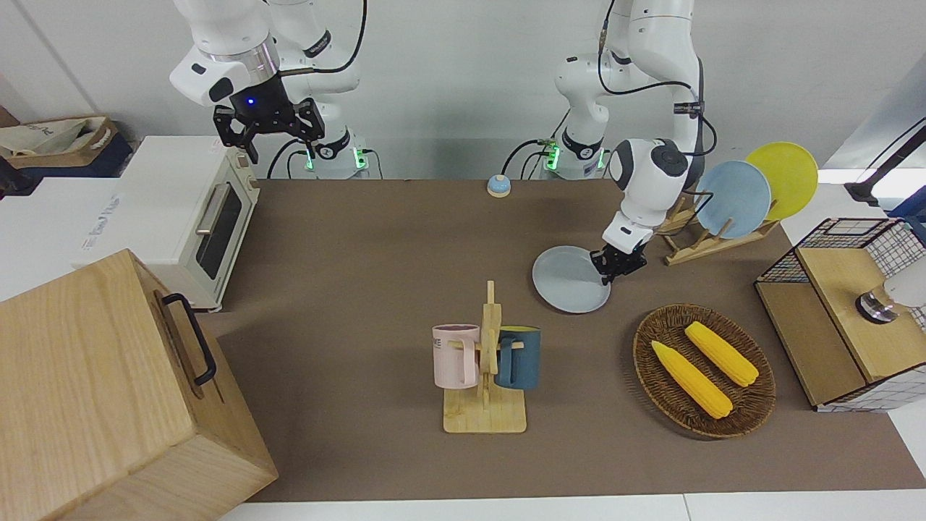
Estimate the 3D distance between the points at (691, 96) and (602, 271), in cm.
39.4
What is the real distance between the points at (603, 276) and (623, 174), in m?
0.27
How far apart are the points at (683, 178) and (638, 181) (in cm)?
7.5
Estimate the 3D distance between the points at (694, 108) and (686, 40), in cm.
12.3
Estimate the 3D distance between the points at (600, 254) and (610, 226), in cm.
11.3
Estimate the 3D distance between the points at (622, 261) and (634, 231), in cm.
13.6
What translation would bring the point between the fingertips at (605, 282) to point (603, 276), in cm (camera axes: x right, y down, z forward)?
-1.1, -1.6, -2.5
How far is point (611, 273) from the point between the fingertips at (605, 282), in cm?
4.8
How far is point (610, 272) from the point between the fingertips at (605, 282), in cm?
5.3
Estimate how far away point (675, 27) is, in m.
0.79
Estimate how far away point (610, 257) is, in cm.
97.4
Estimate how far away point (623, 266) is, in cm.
99.0
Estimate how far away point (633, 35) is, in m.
0.83
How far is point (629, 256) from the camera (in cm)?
93.5
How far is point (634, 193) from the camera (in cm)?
83.8
